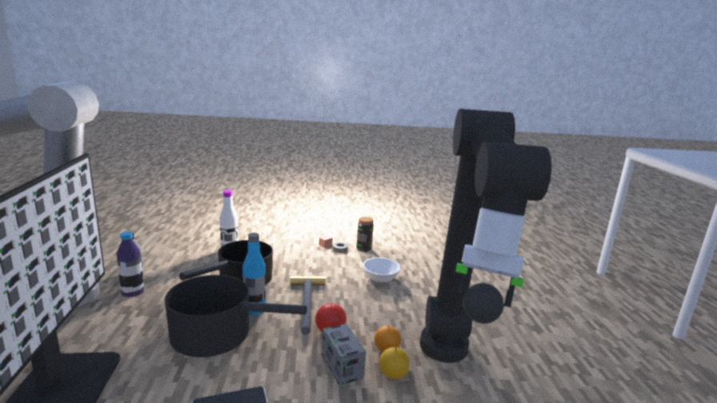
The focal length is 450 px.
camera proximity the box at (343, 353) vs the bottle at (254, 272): box
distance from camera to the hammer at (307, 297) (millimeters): 1295
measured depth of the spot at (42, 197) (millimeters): 849
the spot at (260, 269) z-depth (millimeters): 1203
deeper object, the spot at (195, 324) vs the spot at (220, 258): spot at (220, 258)
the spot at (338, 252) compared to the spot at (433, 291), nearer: spot at (433, 291)
